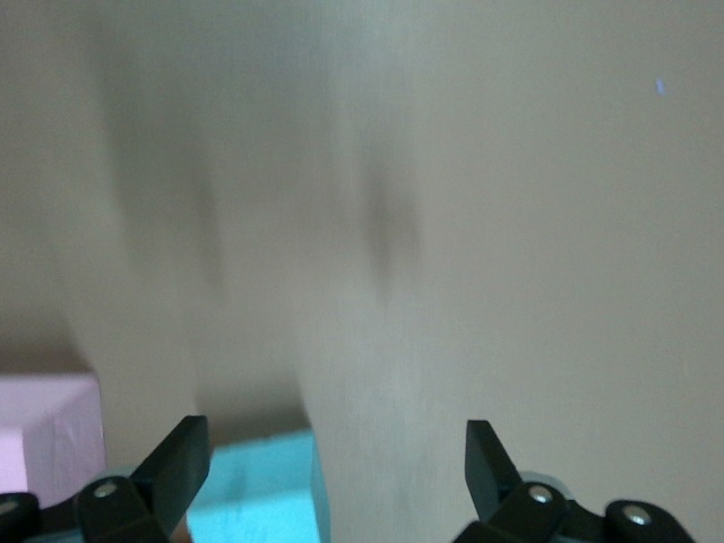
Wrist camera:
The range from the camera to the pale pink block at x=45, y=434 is 209 millimetres.
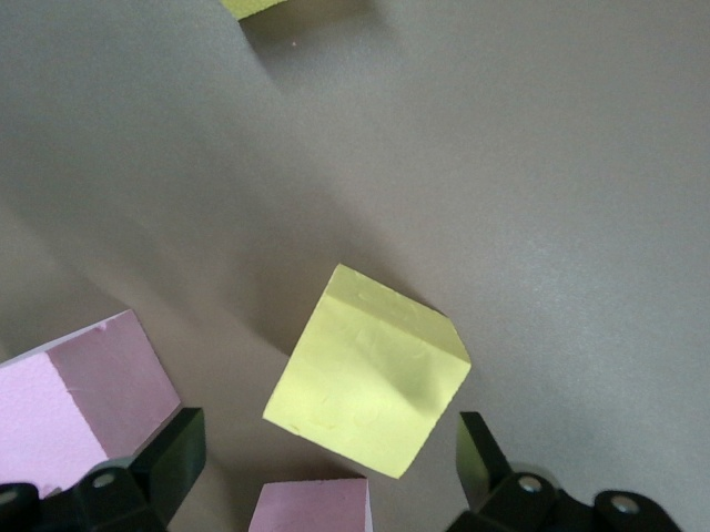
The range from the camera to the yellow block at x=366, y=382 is 167 millimetres.
